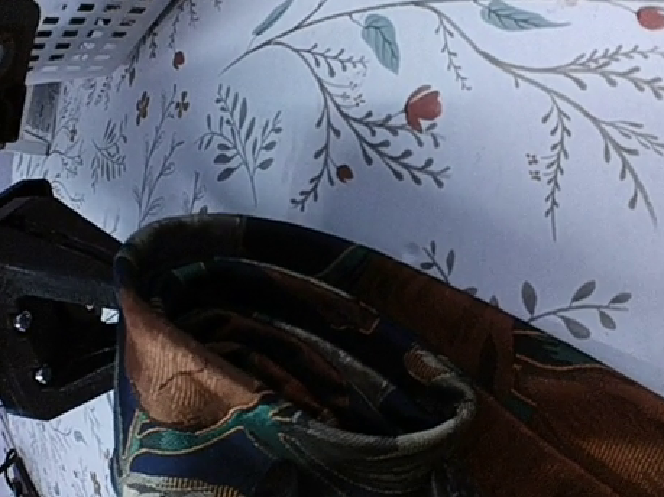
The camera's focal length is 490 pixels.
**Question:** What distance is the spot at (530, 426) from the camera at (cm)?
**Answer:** Somewhere near 9.7 cm.

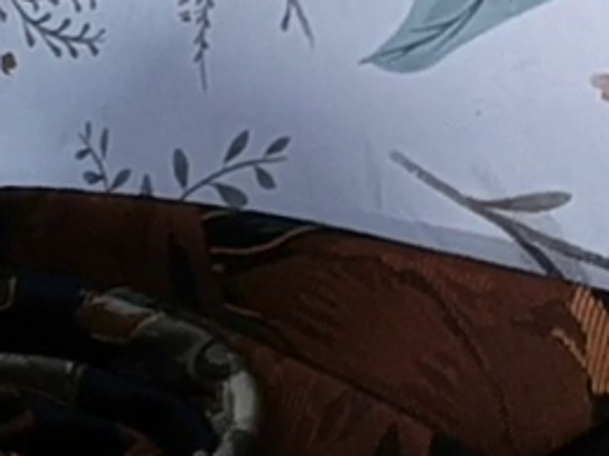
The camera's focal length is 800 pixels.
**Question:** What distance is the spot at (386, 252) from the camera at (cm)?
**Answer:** Somewhere near 10.5 cm.

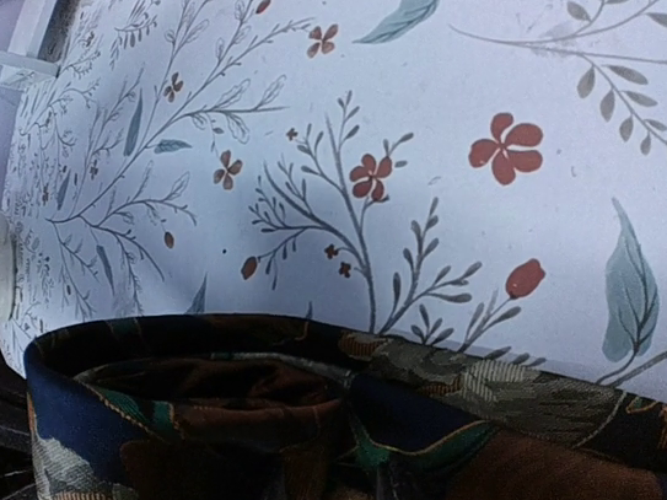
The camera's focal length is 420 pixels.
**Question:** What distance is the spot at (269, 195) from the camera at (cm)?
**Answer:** Somewhere near 12.8 cm.

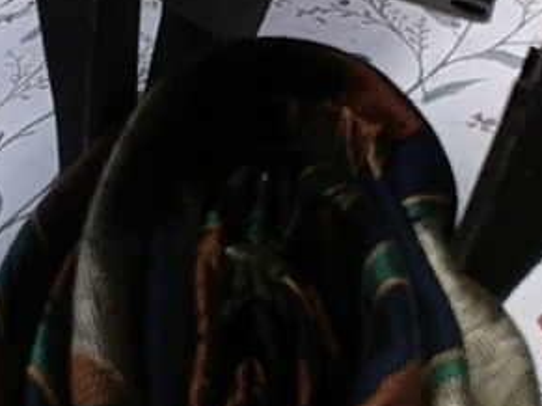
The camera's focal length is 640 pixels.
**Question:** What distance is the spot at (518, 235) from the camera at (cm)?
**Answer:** Somewhere near 7.4 cm.

